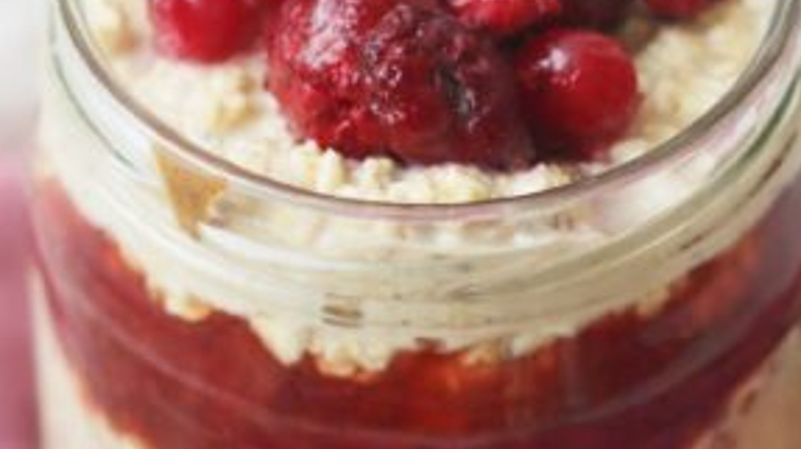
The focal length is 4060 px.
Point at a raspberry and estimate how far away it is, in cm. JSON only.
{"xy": [392, 71], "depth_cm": 37.1}
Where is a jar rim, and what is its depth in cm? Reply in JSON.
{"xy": [489, 204], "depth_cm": 36.6}
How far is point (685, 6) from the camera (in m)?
0.40
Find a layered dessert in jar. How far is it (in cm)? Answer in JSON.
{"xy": [428, 263], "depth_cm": 36.9}
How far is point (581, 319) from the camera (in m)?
0.38
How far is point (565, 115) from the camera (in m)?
0.38
